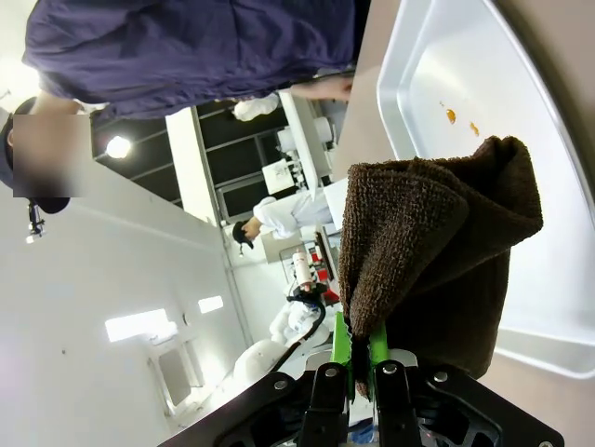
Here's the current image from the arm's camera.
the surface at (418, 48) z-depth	320 millimetres.
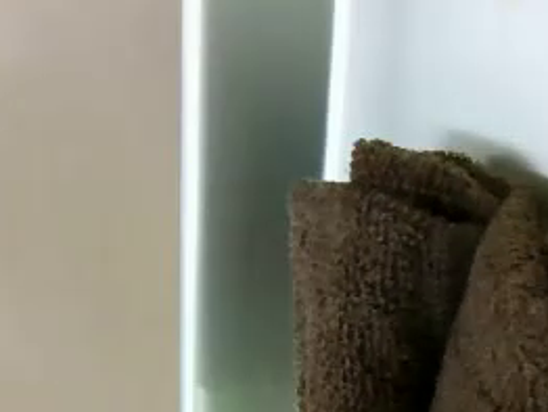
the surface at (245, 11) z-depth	145 millimetres.
